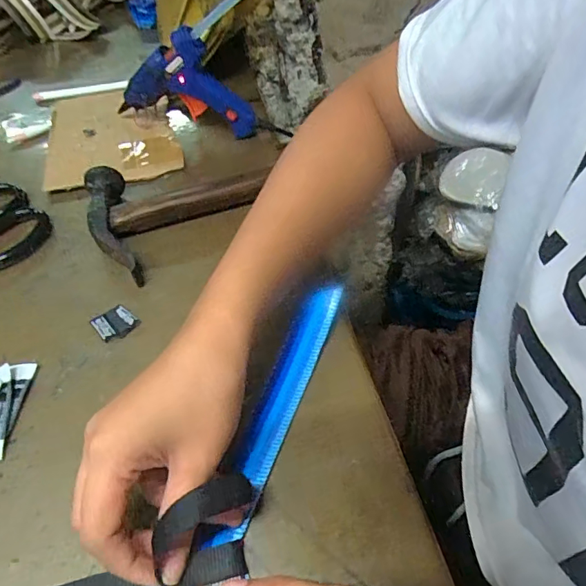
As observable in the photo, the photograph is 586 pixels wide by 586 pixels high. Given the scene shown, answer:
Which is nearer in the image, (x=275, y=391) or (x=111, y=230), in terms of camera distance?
(x=275, y=391)

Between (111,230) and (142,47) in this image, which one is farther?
(142,47)

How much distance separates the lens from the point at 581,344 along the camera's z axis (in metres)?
0.212

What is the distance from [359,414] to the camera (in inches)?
11.45

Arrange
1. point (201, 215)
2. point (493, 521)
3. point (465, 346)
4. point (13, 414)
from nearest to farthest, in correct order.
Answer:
1. point (13, 414)
2. point (493, 521)
3. point (201, 215)
4. point (465, 346)

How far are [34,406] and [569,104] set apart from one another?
0.350 metres

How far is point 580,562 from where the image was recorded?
24.1 centimetres

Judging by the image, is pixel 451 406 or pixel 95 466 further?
pixel 451 406

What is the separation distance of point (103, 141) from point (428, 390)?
0.408 m

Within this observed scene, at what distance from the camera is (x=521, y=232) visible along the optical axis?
11.33 inches

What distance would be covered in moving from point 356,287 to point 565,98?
61.5 cm

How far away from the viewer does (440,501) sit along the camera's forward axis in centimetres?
37.2

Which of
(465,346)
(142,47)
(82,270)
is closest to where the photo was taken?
(82,270)

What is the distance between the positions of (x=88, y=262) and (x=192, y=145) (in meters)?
0.179

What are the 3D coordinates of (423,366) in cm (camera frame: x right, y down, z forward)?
(12.7, 7.2, 45.2)

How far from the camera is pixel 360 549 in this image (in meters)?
0.238

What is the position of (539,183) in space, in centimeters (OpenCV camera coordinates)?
(13.9, -6.2, 26.5)

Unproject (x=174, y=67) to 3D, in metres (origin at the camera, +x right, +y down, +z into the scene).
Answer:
(-0.108, -0.207, 0.441)

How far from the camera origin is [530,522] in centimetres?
29.8

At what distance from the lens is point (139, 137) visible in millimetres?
490

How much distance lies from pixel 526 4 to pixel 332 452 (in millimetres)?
254

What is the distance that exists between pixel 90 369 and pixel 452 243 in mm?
637

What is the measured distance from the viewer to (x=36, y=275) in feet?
1.224
